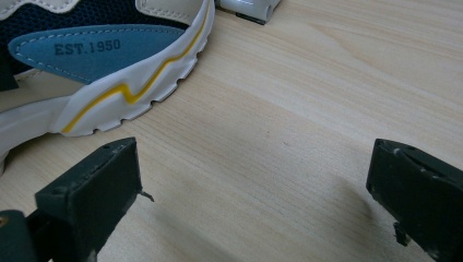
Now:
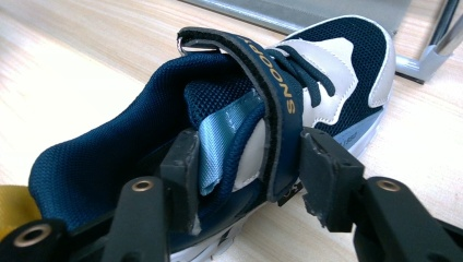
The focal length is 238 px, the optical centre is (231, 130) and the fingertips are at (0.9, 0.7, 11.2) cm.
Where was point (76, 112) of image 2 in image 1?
out of view
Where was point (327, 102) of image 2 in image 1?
out of view
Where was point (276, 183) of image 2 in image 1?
out of view
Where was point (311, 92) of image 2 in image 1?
out of view
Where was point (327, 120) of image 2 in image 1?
[48, 6]
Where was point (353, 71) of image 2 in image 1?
out of view
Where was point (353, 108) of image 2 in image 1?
[106, 4]
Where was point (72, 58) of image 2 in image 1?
out of view
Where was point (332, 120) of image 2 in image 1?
[61, 8]
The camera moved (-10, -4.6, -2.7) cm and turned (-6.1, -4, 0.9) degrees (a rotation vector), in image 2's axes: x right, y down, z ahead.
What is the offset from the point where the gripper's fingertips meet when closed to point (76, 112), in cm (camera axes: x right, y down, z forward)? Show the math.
Same point in image 1: out of view, so can't triangulate
Depth by eye ≈ 21.9 cm
Right of the camera = (x − centre x) × depth ÷ focal length = (76 − 231) × 21.9 ÷ 238 = -14.3 cm
Down from the camera = (y − centre y) × depth ÷ focal length = (112 − 130) × 21.9 ÷ 238 = -1.7 cm
From the fingertips = (right, down, depth) − fingertips = (-14.3, -1.7, 21.9) − (0.9, 0.7, 11.2) = (-15.2, -2.4, 10.7) cm
Between the fingers? no
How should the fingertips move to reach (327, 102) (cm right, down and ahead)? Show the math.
Same point in image 1: out of view, so can't triangulate
Depth by eye ≈ 10.8 cm
Right of the camera = (x − centre x) × depth ÷ focal length = (327 − 231) × 10.8 ÷ 238 = 4.4 cm
Down from the camera = (y − centre y) × depth ÷ focal length = (102 − 130) × 10.8 ÷ 238 = -1.3 cm
From the fingertips = (right, down, depth) − fingertips = (4.4, -1.3, 10.8) − (0.9, 0.7, 11.2) = (3.5, -2.0, -0.4) cm
Between the fingers? no
